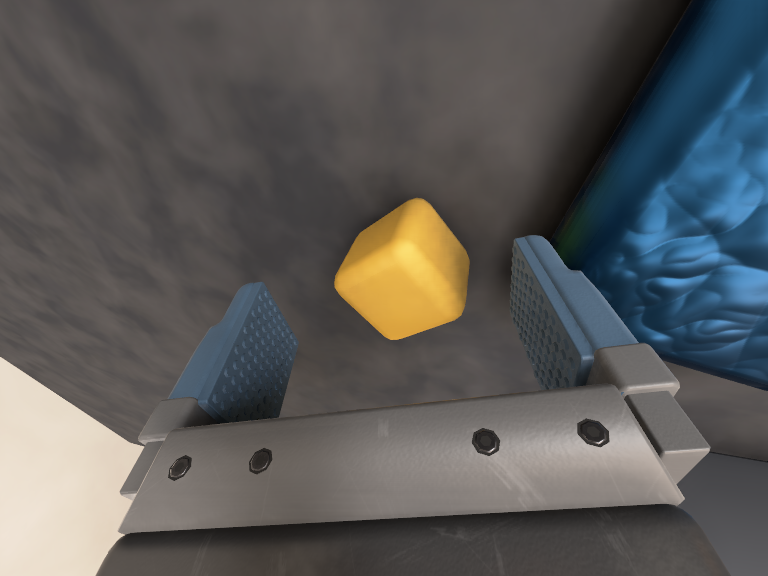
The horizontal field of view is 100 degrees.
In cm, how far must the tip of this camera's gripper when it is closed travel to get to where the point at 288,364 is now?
5.1

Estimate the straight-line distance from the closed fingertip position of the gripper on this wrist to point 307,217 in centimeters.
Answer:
7.1

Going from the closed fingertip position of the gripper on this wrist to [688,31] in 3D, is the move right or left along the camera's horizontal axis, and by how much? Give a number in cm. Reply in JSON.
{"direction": "right", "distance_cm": 7.1}

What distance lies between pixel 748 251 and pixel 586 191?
0.048 metres

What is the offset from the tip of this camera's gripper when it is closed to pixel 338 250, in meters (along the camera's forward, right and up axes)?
(0.048, -0.028, 0.025)

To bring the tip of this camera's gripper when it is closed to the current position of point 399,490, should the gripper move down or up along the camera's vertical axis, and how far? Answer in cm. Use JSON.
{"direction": "down", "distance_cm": 3.0}

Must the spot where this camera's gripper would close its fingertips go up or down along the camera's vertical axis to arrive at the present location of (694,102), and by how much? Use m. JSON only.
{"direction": "up", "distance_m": 0.050}

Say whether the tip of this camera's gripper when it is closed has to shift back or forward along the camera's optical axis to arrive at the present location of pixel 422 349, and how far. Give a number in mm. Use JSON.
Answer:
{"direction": "forward", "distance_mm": 90}

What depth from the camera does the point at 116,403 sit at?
1.683 ft

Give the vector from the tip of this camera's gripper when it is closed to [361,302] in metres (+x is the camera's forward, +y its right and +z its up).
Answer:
(0.005, -0.012, -0.002)

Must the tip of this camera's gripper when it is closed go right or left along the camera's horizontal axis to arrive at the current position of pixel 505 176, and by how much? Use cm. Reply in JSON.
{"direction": "right", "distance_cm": 4.6}

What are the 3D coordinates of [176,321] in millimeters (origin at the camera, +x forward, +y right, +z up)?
(282, -181, -29)

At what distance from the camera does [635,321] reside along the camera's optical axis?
4.88 inches

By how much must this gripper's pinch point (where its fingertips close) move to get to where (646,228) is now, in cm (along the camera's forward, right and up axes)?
(-3.1, 7.9, 2.2)

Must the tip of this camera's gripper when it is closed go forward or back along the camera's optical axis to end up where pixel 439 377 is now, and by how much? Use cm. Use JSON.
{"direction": "forward", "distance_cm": 10.8}

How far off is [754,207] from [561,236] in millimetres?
48

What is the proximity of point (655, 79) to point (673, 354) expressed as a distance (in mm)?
103

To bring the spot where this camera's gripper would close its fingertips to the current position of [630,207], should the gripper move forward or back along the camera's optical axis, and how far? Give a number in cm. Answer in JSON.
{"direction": "back", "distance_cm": 3.2}

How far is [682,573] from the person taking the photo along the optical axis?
4.0cm

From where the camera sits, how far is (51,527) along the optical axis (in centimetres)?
81.2
